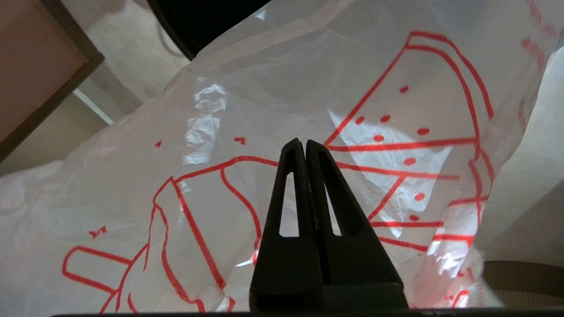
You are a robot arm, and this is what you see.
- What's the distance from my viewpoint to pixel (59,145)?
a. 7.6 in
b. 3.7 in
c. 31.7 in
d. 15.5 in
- c.
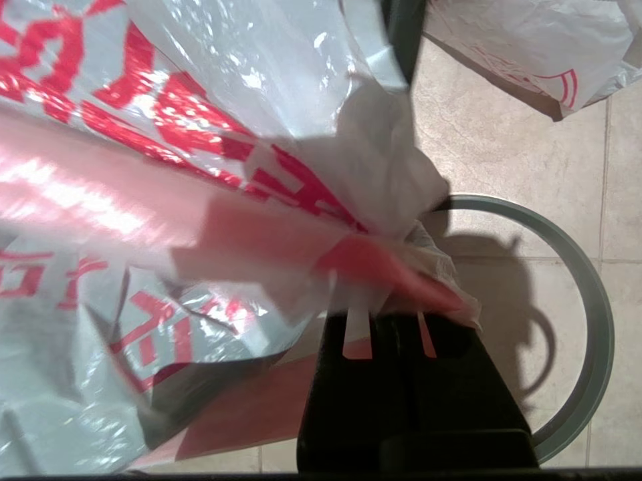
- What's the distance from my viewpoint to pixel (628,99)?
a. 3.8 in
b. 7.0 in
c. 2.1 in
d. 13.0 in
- d.
